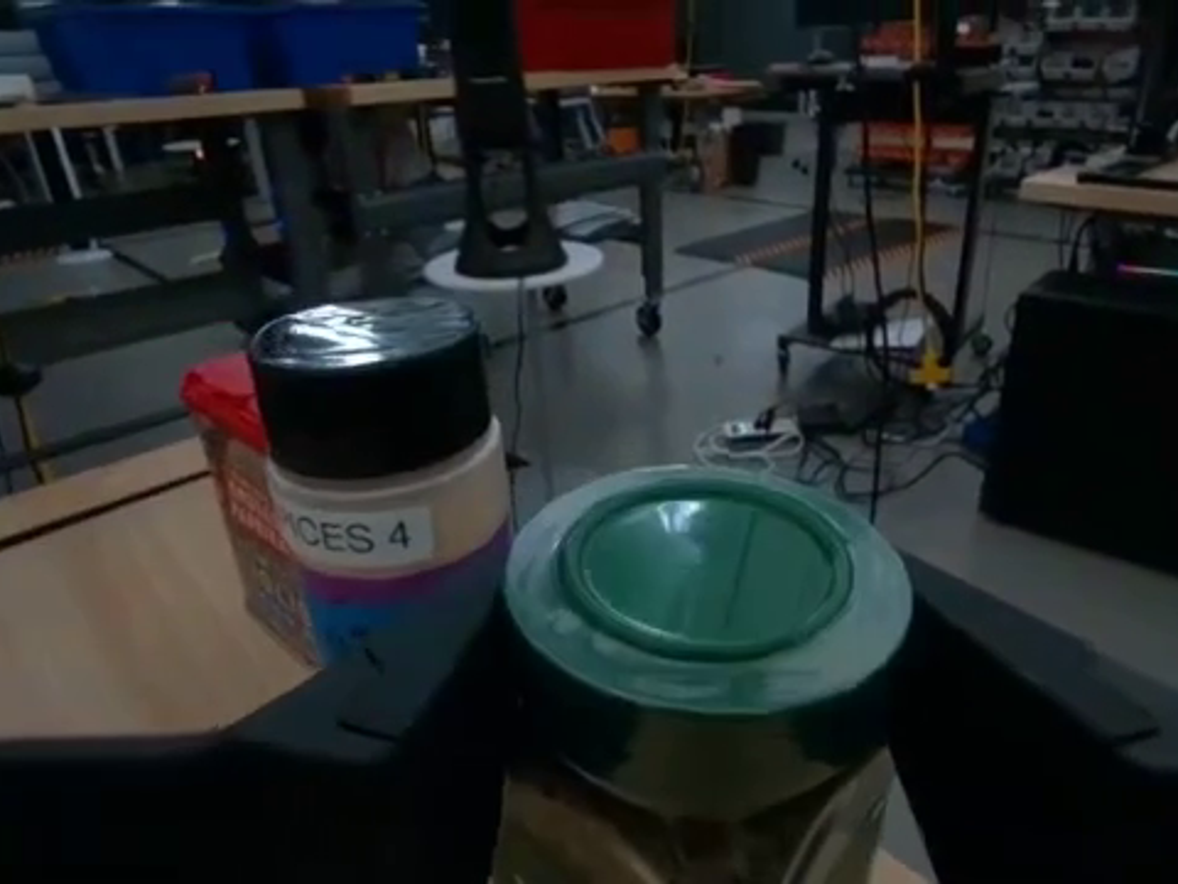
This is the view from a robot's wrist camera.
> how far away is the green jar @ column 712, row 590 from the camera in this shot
Roughly 8.7 cm.
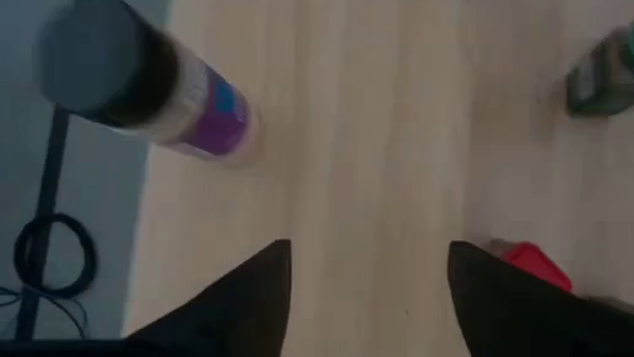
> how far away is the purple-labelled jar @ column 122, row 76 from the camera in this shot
Roughly 13.4 cm.
